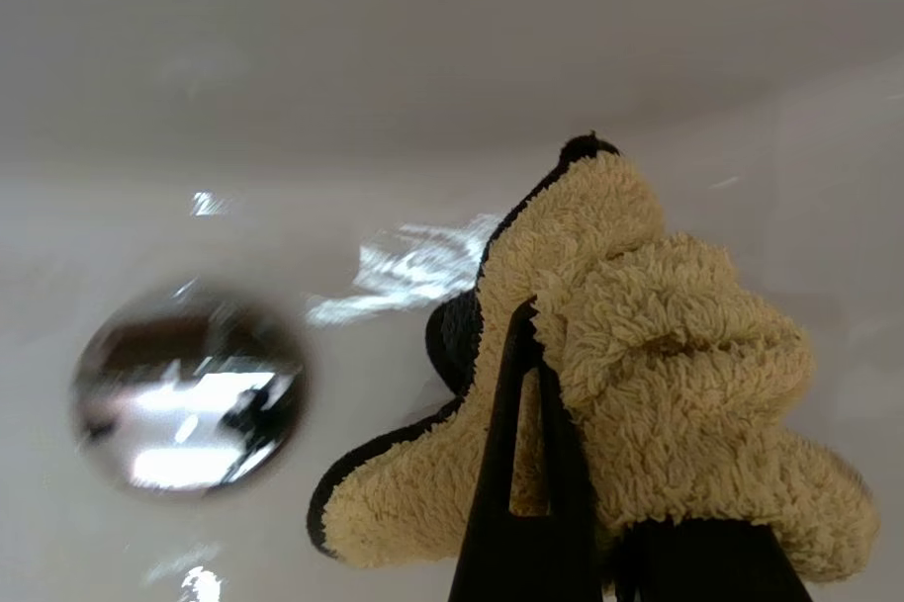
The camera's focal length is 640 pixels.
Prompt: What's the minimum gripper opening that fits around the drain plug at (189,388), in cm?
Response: Around 7.3 cm across.

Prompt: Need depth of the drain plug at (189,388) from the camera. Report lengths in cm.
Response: The depth is 20.7 cm.

